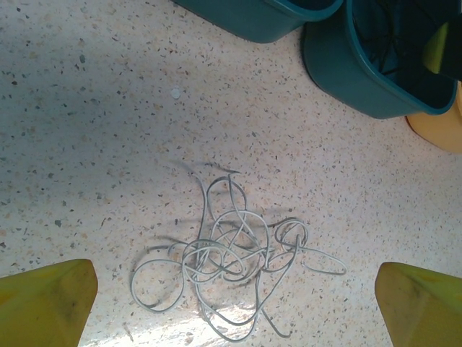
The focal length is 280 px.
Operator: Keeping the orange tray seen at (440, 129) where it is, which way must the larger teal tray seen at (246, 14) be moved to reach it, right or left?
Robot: right
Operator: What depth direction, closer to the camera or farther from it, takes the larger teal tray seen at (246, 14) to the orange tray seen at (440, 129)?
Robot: farther
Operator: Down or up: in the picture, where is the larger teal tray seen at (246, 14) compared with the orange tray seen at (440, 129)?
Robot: up
